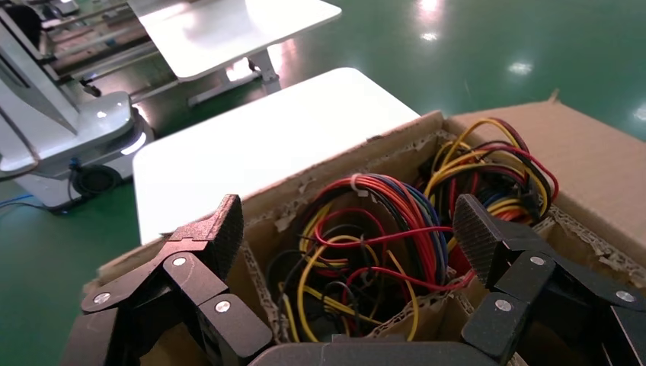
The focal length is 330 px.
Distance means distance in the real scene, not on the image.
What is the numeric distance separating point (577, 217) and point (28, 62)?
188.6 centimetres

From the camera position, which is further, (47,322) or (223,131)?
(47,322)

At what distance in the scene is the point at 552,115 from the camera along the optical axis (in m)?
0.276

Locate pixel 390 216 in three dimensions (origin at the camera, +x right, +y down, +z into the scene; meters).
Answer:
(0.039, 0.019, 0.205)

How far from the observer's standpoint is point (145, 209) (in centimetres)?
63.5

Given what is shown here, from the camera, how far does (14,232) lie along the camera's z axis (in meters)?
1.580

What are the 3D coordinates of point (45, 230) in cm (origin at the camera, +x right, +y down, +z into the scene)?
(-133.3, 21.0, 155.9)

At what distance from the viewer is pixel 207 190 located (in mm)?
644

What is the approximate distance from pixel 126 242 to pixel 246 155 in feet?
3.485

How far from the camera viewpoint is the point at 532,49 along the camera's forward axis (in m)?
2.005

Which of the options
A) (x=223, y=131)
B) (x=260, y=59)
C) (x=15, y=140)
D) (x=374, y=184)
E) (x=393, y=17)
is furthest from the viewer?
(x=393, y=17)

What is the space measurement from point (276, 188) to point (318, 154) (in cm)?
45.6

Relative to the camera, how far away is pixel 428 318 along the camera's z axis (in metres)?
0.173

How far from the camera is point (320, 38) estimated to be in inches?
99.81

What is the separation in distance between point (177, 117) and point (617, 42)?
264.4cm

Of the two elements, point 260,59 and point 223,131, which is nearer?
point 223,131

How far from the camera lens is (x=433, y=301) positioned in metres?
0.171

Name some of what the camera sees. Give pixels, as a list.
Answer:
- power supply (373,267)
